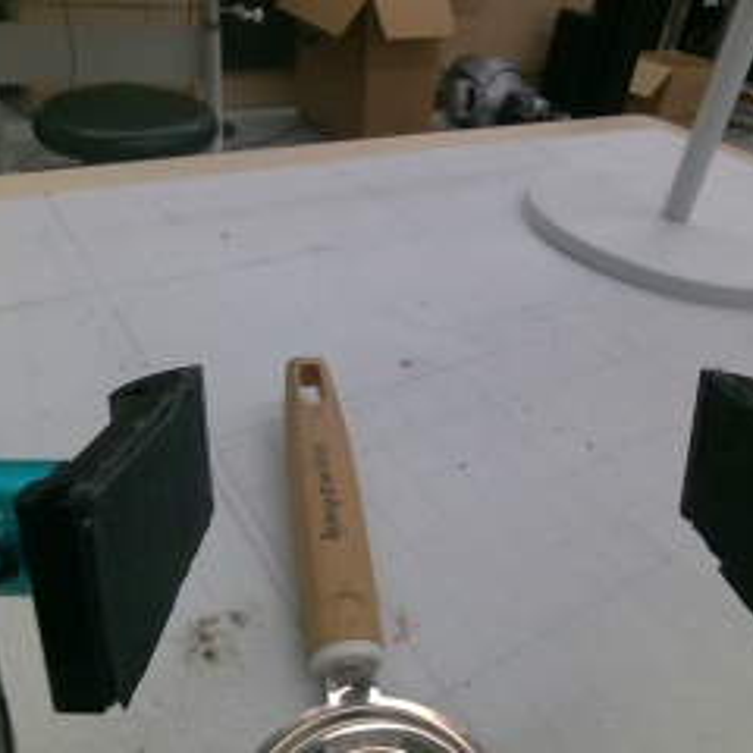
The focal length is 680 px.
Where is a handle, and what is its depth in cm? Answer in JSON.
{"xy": [334, 566], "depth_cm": 19.9}
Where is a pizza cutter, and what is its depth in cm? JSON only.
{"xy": [362, 723], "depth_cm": 17.9}
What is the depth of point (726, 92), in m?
0.422
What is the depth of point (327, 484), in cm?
22.2
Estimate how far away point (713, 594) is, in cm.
22.9
